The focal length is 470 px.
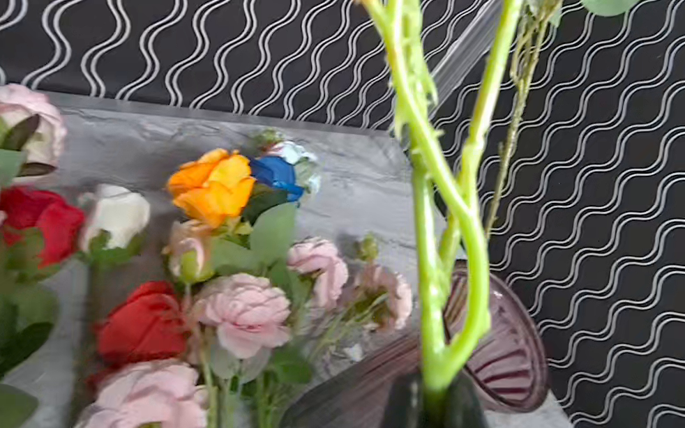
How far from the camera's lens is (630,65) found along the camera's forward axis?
0.578m

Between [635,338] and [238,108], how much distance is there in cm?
62.0

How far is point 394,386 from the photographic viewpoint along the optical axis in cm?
8.8

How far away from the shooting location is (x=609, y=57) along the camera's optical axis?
599 millimetres

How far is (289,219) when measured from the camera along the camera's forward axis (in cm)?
46.0

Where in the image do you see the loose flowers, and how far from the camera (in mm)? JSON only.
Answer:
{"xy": [135, 327], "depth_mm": 374}

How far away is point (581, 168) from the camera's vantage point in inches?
25.35

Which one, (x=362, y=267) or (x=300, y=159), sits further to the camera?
(x=362, y=267)

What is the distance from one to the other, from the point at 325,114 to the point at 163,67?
26.1cm

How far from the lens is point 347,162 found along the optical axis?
71.4 cm

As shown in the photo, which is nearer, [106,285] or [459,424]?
[459,424]

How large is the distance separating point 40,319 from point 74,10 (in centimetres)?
27.2

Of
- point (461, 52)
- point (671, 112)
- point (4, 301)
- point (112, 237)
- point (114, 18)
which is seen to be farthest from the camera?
point (461, 52)

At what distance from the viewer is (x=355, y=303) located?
527mm

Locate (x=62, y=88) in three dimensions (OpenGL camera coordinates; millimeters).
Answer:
(-280, 126, -540)

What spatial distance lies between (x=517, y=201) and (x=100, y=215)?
565 millimetres

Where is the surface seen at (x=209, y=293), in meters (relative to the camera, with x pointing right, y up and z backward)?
(-0.089, -0.050, -0.368)

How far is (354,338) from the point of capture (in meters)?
0.525
